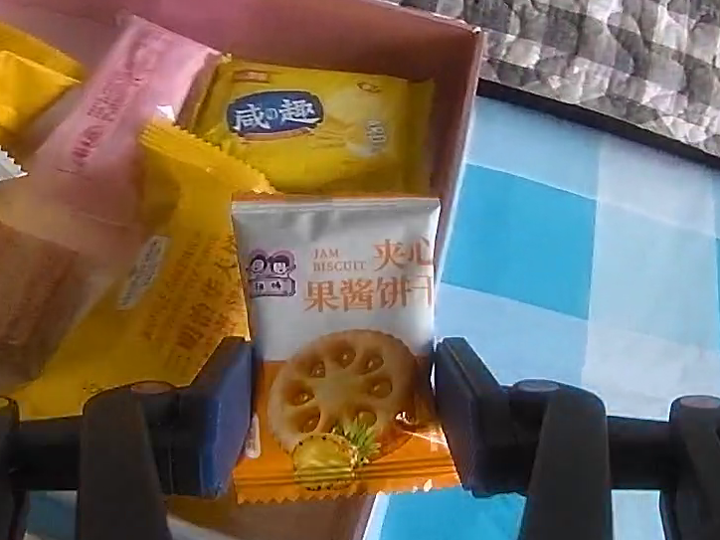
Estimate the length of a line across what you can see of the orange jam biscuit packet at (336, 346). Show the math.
Physical span ≈ 6.1 cm
Edges: (328, 199), (346, 495)
Apparent span = sqrt((346 - 328)^2 + (495 - 199)^2) = 297 px
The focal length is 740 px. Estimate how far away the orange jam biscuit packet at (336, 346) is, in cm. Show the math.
Distance = focal length * physical span / apparent span = 740 * 6.1 / 297 = 15.2 cm
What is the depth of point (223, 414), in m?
0.105
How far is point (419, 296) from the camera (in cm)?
14.9
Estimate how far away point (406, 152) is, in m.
0.253
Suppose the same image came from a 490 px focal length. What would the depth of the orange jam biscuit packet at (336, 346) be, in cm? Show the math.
Distance = focal length * physical span / apparent span = 490 * 6.1 / 297 = 10.1 cm
